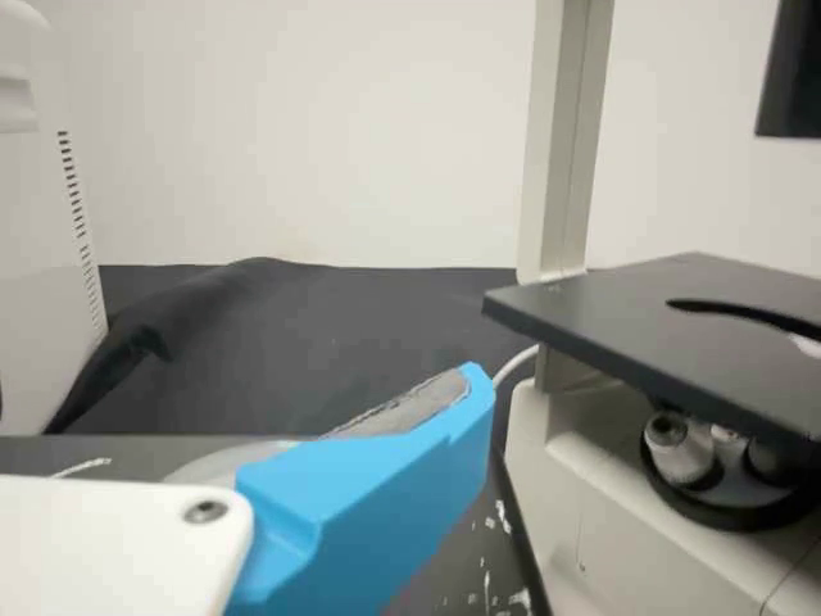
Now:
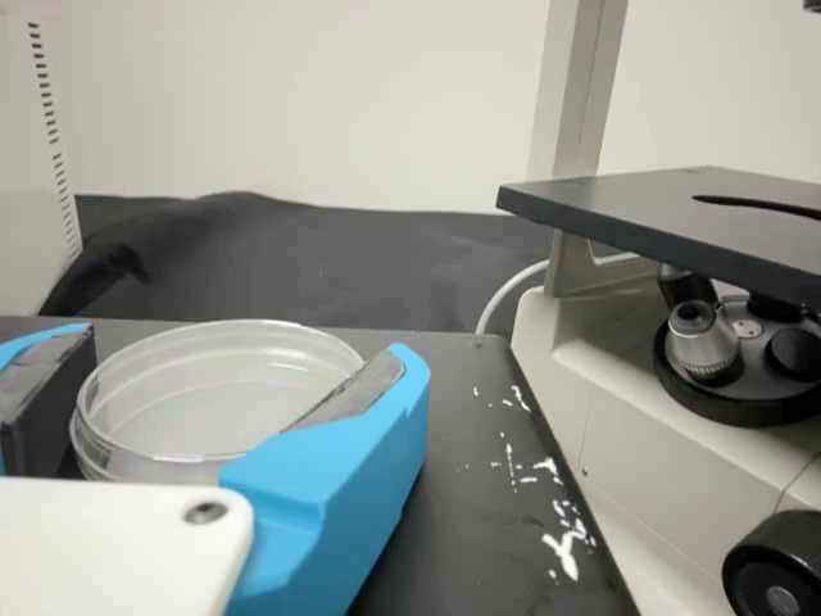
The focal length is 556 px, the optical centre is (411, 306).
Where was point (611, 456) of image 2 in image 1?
[605, 553]
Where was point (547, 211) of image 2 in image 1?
[526, 324]
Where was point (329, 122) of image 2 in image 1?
[341, 193]
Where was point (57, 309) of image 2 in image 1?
[81, 396]
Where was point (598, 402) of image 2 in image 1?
[590, 499]
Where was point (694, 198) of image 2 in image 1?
[670, 303]
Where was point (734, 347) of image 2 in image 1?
[710, 455]
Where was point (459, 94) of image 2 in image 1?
[464, 163]
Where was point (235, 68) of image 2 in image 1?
[252, 147]
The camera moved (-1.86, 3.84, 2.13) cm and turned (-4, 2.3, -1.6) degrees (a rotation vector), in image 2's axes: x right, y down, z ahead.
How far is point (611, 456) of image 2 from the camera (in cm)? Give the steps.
In image 1: (605, 553)
Lens distortion: small
With the camera's turn undone = (605, 553) rotated by (4, -2.3, 1.6) degrees = (569, 510)
Disparity in y = 510 - 456 = 54 px
Pixels from centre = 510 - 306 = 204 px
Depth = (focal length · move down - pixels from centre · move ahead) / disparity = (556 · 3.84 - 204 · 2.13) / 54 = (2135.04 - 434.52) / 54 = 1700.52 / 54 = 31.5 cm
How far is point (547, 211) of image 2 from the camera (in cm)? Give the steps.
In image 1: (526, 324)
Lens distortion: small
With the camera's turn undone = (526, 324) rotated by (4, -2.3, 1.6) degrees = (503, 288)
Disparity in y = 288 - 211 = 77 px
Pixels from centre = 288 - 306 = -18 px
Depth = (focal length · move down - pixels from centre · move ahead) / disparity = (556 · 3.84 - (-18) · 2.13) / 77 = (2135.04 - (-38.34)) / 77 = 2173.38 / 77 = 28.2 cm
